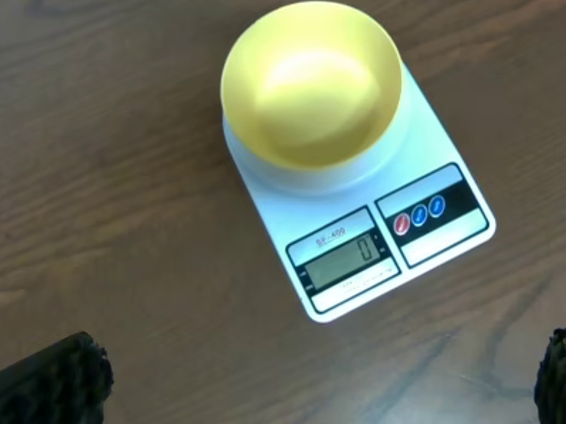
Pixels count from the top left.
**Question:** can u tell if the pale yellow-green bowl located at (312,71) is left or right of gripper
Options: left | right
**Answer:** left

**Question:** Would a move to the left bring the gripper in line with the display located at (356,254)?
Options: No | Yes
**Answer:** No

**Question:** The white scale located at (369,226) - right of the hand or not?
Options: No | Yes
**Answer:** Yes

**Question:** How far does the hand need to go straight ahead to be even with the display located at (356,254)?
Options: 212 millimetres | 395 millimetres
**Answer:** 212 millimetres

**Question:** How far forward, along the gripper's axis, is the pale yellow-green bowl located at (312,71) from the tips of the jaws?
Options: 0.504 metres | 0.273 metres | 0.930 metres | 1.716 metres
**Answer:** 0.273 metres

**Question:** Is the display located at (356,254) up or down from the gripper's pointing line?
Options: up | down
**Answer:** down

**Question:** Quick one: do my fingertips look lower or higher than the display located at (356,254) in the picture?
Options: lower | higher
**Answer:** lower

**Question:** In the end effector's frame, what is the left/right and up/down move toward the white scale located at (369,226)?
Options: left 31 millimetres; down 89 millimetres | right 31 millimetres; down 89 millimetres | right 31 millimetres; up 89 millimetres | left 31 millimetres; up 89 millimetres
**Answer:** right 31 millimetres; down 89 millimetres

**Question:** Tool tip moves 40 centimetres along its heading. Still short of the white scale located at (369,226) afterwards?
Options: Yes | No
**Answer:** No

